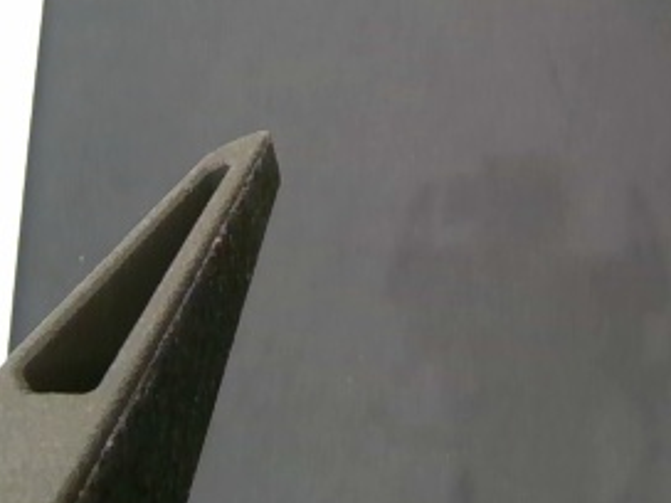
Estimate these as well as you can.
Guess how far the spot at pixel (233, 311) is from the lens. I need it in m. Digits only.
0.111

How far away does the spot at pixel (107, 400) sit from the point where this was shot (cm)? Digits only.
8.4

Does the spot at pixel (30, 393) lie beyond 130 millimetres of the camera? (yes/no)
No

